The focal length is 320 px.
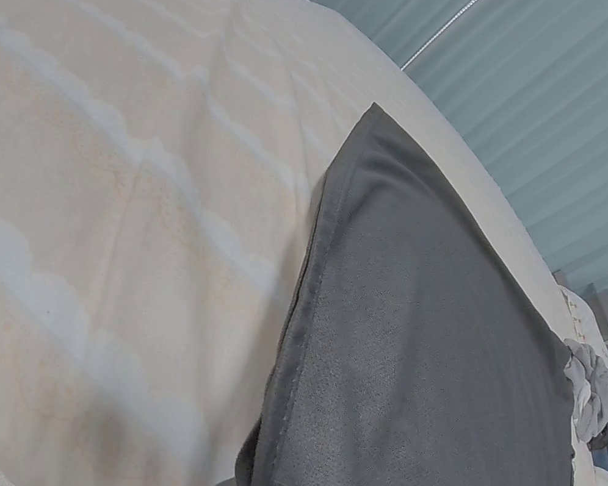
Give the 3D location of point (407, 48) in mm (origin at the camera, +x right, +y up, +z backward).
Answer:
(488, 904, -1397)

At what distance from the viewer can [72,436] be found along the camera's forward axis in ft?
0.214

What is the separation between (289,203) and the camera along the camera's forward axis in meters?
0.185

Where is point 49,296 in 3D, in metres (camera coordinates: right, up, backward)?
(-0.079, -0.013, -0.079)

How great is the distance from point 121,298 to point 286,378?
6.9cm

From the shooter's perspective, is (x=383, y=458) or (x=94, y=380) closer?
(x=94, y=380)

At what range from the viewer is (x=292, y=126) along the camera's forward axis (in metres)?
0.241

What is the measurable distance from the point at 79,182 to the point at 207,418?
0.334 feet

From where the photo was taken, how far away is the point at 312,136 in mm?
254

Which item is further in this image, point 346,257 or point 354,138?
point 354,138

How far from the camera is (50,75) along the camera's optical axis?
0.125m

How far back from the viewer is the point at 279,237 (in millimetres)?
164

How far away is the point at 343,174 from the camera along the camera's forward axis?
0.234 meters

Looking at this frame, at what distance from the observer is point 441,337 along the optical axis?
0.694 ft

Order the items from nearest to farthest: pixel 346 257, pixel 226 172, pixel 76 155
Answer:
pixel 76 155
pixel 226 172
pixel 346 257

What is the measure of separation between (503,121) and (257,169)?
5.359 feet

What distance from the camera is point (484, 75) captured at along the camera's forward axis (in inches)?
52.51

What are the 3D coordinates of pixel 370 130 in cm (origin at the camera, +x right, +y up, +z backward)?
(6.6, 11.2, -31.9)

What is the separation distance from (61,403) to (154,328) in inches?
1.53

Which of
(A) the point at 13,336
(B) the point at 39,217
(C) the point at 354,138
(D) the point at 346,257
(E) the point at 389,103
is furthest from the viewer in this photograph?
(E) the point at 389,103

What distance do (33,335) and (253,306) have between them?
0.277ft

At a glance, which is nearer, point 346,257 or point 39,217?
point 39,217

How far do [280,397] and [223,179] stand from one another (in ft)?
0.354
